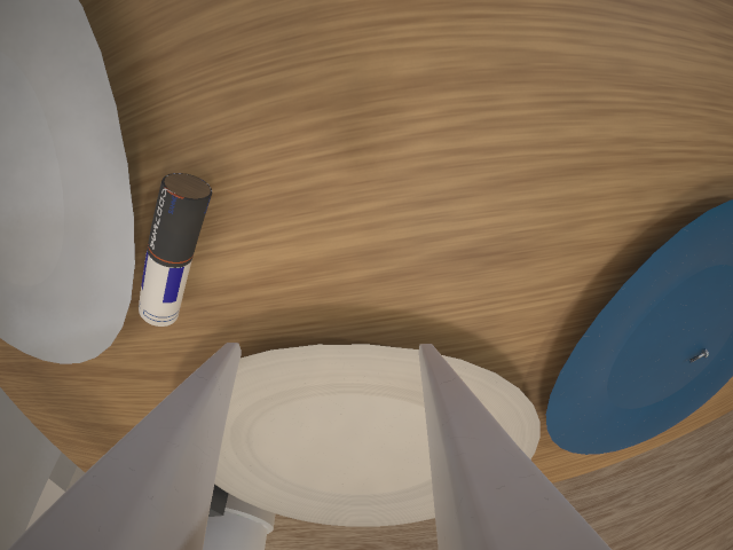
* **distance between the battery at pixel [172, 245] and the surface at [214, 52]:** 7.5 centimeters.
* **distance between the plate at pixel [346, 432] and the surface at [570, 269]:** 16.4 centimeters.
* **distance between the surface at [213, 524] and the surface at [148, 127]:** 34.3 centimeters.
